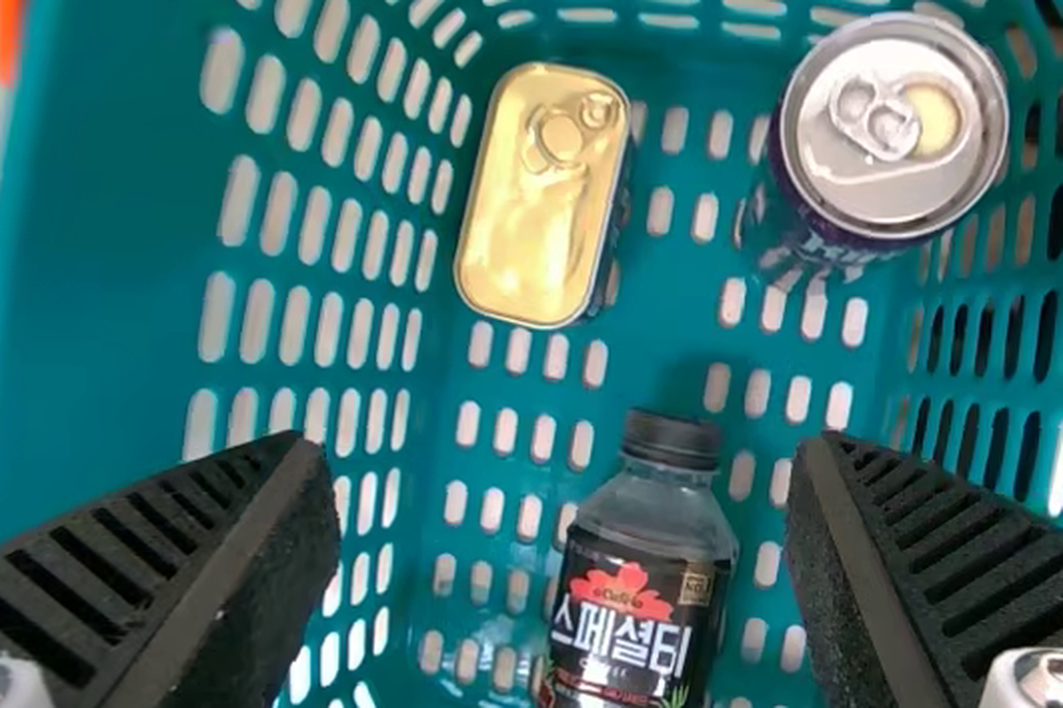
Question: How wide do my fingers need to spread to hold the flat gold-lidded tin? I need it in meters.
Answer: approximately 0.057 m

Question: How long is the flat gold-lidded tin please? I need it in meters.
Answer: approximately 0.102 m

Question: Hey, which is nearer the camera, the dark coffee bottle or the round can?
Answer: the round can

